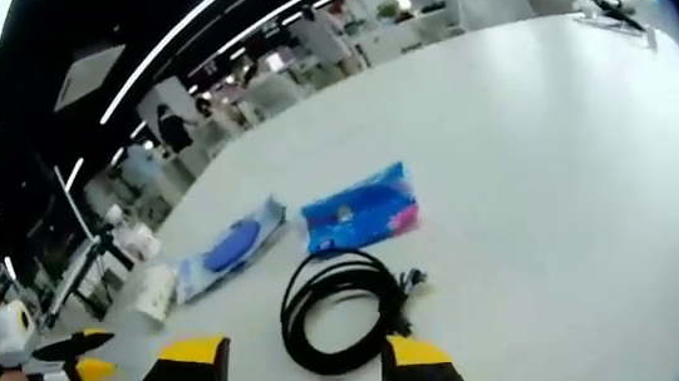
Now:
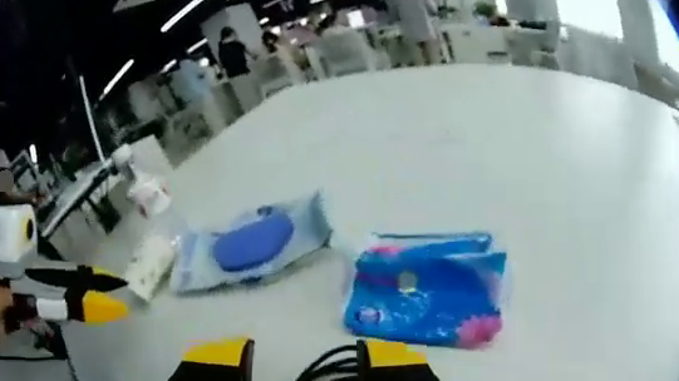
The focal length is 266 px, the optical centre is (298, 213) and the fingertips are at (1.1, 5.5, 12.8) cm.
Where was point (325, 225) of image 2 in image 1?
[279, 208]
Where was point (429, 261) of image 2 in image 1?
[356, 193]
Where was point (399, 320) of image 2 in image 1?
[347, 238]
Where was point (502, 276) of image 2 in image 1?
[409, 178]
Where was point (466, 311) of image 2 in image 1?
[390, 211]
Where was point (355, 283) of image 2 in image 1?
[309, 229]
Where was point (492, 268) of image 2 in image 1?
[399, 176]
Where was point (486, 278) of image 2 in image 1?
[396, 185]
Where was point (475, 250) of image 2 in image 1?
[387, 173]
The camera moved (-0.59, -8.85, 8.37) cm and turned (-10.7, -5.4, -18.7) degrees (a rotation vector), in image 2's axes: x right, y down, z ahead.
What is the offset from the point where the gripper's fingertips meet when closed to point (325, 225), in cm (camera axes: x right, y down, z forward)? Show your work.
In image 1: (279, 208)
Lens distortion: small
Without the rotation = (279, 208) rotated by (10.7, 5.4, 18.7) degrees = (314, 157)
Parallax in y = 157 - 225 = -68 px
Pixels from centre = 157 - 213 = -56 px
Depth = (focal length · move down - pixels from centre · move ahead) / parallax = (266 · (-8.85) - (-56) · 8.37) / (-68) = (-2354.1 - (-468.72)) / (-68) = -1885.38 / (-68) = 27.7 cm
Right of the camera = (x - centre x) · depth / focal length = (325 - 298) · 27.7 / 266 = 2.8 cm
Down from the camera = (y - centre y) · depth / focal length = (225 - 213) · 27.7 / 266 = 1.2 cm
From the fingertips = (right, down, depth) - fingertips = (2.8, 1.2, 27.7) - (1.1, 5.5, 12.8) = (1.7, -4.3, 14.9) cm
Is that point where the fingertips would close? no
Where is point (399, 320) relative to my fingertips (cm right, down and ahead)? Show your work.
In image 1: (347, 238)
Lens distortion: too large to triangulate
Depth ≈ 18.4 cm
Right of the camera ≈ 7.9 cm
Down from the camera ≈ 8.3 cm
From the fingertips = (right, down, depth) - fingertips = (7.9, 8.3, 18.4) - (1.1, 5.5, 12.8) = (6.8, 2.8, 5.6) cm
Is that point where the fingertips would close? no
